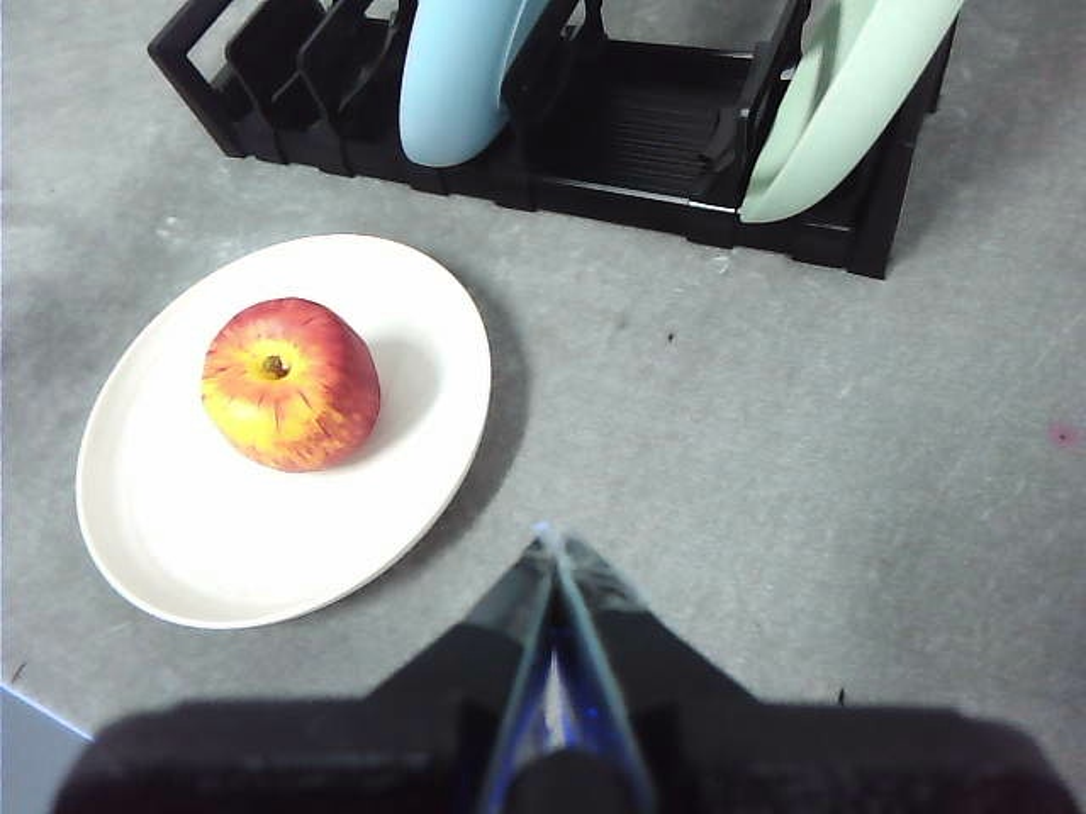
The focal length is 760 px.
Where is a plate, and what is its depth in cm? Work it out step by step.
Pixel: (209, 538)
Opposite edges: (121, 594), (445, 271)
Span in the image = √((445 - 121)² + (594 - 271)²) = 457 px
True span ≈ 19.8 cm
Depth = focal length × true span / span in the image = 760 × 19.8 / 457 = 32.9 cm
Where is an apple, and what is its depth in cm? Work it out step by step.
Pixel: (292, 390)
Opposite edges: (228, 323), (355, 450)
Span in the image = √((355 - 228)² + (450 - 323)²) = 180 px
True span ≈ 7.4 cm
Depth = focal length × true span / span in the image = 760 × 7.4 / 180 = 31.2 cm
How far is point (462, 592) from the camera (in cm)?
31.9
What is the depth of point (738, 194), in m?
0.353
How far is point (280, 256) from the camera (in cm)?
40.2
